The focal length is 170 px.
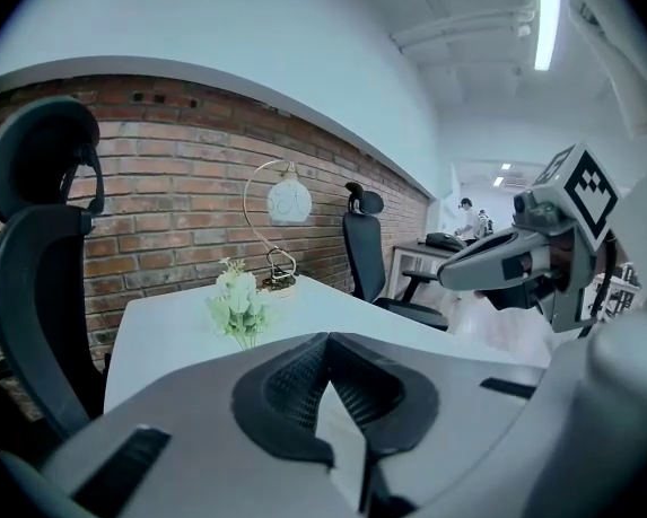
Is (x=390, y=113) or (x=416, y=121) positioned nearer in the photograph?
(x=390, y=113)

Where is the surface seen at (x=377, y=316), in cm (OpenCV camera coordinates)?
(14.0, 15.2, 42.0)

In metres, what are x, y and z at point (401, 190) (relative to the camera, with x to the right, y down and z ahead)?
(0.817, -0.724, 1.599)

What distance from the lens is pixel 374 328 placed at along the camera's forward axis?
0.369 metres

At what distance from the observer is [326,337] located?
101 millimetres

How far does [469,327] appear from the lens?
1537 millimetres

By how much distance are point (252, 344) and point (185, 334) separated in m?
0.151

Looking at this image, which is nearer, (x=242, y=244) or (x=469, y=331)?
(x=242, y=244)

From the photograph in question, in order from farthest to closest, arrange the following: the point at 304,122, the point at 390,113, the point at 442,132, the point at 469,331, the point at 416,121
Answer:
1. the point at 442,132
2. the point at 469,331
3. the point at 416,121
4. the point at 390,113
5. the point at 304,122

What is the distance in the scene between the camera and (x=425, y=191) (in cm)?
196.6

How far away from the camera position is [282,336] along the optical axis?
0.330 metres

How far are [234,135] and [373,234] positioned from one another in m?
0.850

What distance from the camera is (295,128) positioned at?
0.652 metres

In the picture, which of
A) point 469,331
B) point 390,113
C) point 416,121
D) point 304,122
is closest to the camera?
point 304,122

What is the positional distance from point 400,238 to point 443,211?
1672mm

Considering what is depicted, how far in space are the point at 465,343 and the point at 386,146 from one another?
119.6 centimetres

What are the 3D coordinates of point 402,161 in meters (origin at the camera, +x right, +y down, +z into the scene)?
(0.655, -0.809, 1.205)

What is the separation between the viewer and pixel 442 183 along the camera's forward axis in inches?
96.73

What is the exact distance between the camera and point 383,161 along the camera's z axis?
111.8 centimetres

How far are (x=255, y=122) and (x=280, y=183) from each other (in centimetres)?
36.6

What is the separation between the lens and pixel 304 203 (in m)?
0.461

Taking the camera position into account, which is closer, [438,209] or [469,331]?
[469,331]

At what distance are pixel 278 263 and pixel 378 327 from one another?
20.95 inches
